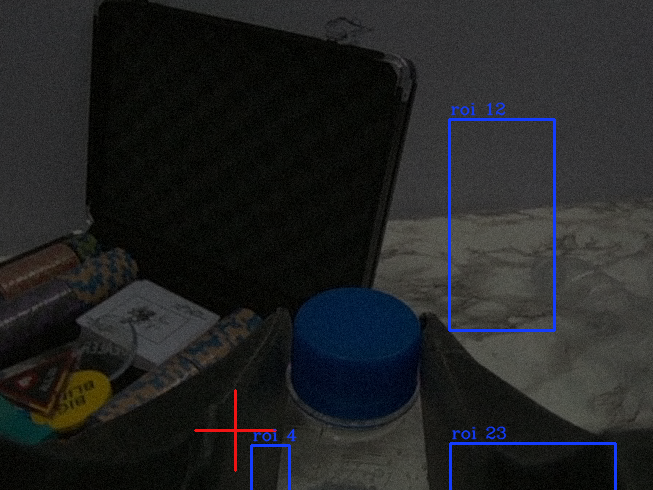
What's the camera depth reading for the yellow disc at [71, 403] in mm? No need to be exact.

387 mm

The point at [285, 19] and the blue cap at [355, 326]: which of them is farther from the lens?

the point at [285, 19]

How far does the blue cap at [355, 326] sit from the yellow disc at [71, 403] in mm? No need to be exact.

320 mm

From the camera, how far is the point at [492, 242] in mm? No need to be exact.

650 mm

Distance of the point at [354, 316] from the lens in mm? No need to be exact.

135 mm

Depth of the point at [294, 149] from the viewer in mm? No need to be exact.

432 mm

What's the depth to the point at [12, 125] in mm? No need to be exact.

543 mm

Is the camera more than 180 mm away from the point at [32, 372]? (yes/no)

yes

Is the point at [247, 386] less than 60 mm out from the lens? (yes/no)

no

